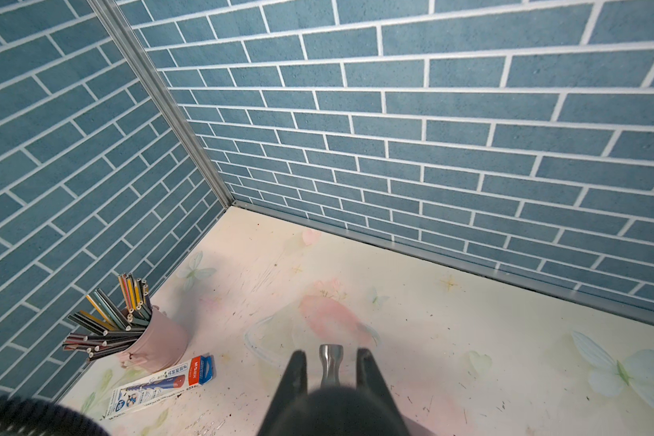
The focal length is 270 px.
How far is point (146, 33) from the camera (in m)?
0.566
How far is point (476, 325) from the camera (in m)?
0.477
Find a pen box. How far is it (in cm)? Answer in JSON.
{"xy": [190, 373], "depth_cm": 51.2}
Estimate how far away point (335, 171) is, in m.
0.581
